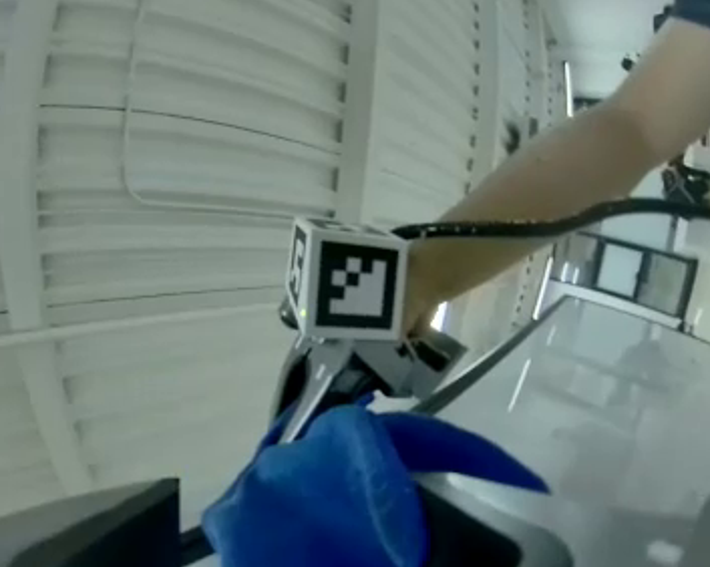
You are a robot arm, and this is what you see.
Measured in 3D, the distance from the spot at <216, 121> to the spot at <260, 278> is 72.2 centimeters.
The distance from the camera to the spot at <288, 393> is 25.7 centimeters.
By my estimate, the spot at <196, 159> is 108.4 centimeters from the camera.
The depth of the spot at <260, 278> is 141.0 centimeters.
In camera coordinates, the spot at <216, 121> has a depth of 111.0 centimeters.
The range from the camera to the spot at <429, 119> is 217.5 centimeters.
Between the spot at <361, 240> and the spot at <49, 348>, the one that comes first in depth is the spot at <361, 240>.
The Euclidean distance from the spot at <49, 348> to the spot at <196, 159> measures 93.5 centimeters.
